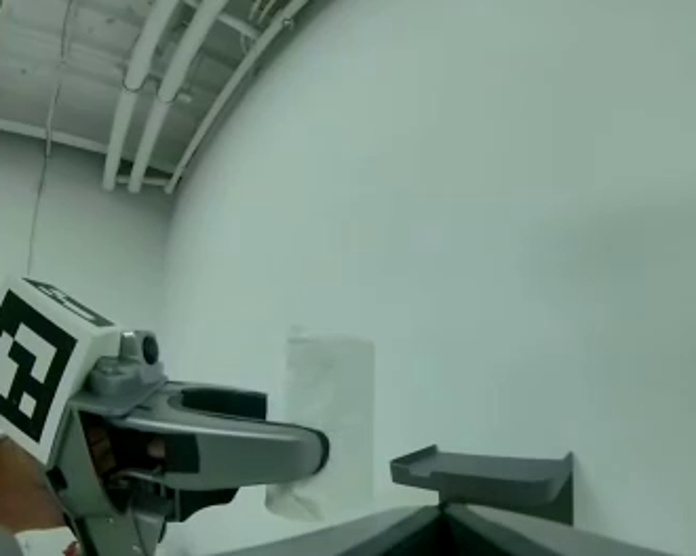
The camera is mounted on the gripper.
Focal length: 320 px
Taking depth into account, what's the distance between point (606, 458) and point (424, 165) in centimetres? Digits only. 43.8
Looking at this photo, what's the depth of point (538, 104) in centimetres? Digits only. 33.9
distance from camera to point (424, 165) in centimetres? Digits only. 45.9
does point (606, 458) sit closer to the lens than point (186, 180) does Yes
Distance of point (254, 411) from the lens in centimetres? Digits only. 21.8
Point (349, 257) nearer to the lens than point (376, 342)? No
